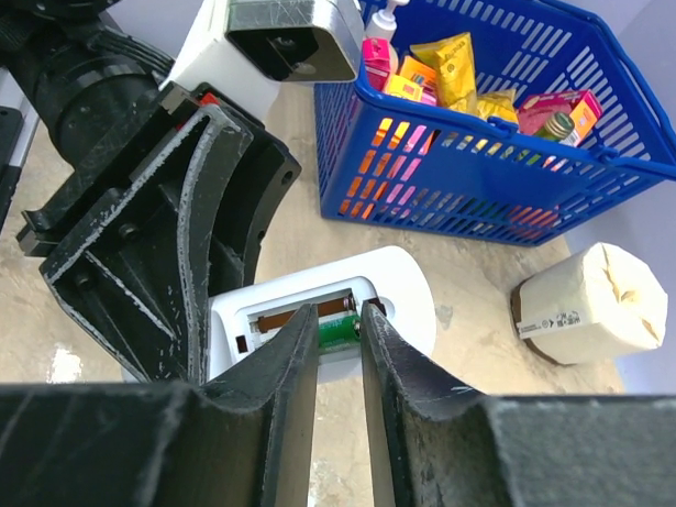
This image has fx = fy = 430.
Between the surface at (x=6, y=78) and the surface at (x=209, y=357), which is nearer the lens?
the surface at (x=209, y=357)
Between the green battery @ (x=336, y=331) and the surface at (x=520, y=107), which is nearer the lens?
the green battery @ (x=336, y=331)
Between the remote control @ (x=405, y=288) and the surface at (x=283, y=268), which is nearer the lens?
the remote control @ (x=405, y=288)
